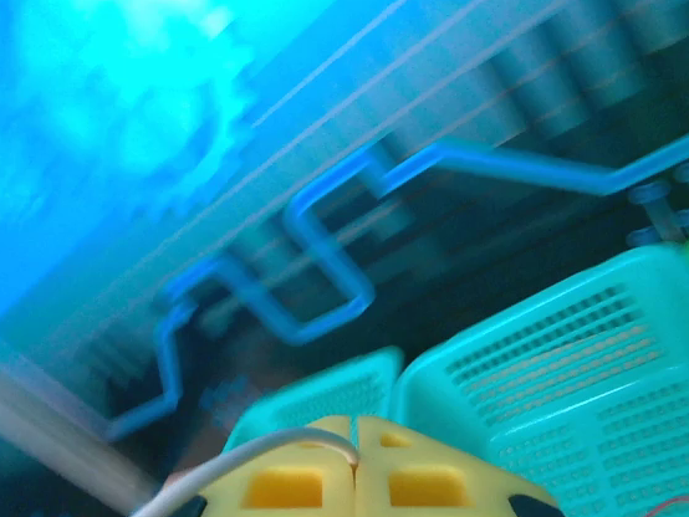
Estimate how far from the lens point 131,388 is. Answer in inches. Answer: 29.3 inches
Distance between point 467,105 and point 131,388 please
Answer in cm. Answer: 63.9 centimeters
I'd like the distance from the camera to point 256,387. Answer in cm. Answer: 66.8 centimeters
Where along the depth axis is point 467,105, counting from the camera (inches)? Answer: 15.8 inches
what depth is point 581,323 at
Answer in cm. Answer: 41.1 centimeters
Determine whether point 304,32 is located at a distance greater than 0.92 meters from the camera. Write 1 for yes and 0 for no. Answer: 0
